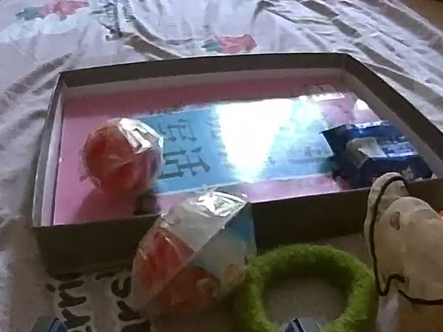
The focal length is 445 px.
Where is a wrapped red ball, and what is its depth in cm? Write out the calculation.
Position in the image: (120, 157)
Edges: (104, 192), (140, 121)
Size in the image = √((140 − 104)² + (192 − 121)²) = 80 px
True size ≈ 5.1 cm
Distance from the camera = focal length × true size ÷ size in the image = 445 × 5.1 ÷ 80 = 28.4 cm
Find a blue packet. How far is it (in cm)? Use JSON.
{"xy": [375, 150], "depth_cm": 29.5}
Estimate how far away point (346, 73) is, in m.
0.436
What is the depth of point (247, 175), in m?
0.314
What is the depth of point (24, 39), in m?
0.533
